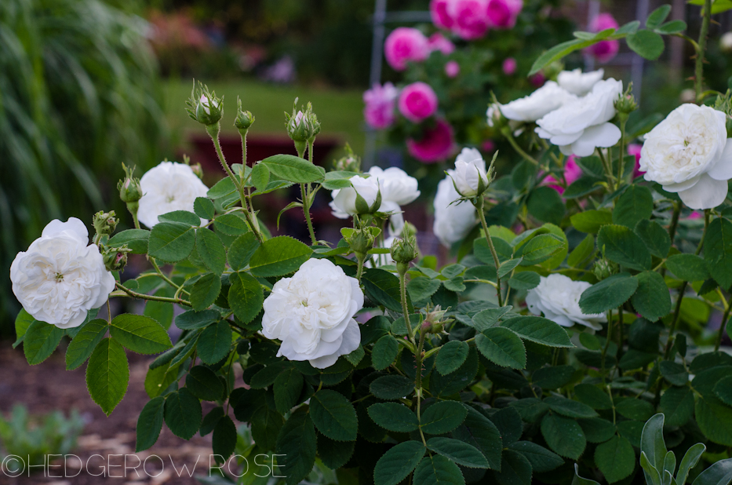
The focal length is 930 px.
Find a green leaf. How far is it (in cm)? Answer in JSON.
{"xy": [107, 374], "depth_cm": 60.4}
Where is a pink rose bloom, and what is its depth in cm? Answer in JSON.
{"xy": [432, 144], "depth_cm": 149.6}
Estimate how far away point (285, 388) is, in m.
0.61
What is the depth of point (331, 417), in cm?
60.2
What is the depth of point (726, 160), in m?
0.61
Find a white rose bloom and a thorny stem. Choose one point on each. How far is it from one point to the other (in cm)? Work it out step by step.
White rose bloom: pixel (61, 275), depth: about 58.6 cm
Thorny stem: pixel (490, 246), depth: about 62.9 cm
Difference across the image: about 27.7 cm
Depth difference = 62.9 - 58.6 = 4.3 cm
Straight-line distance = sqrt(difference across the image^2 + depth difference^2) = sqrt(27.7^2 + 4.3^2) = 28.0 cm
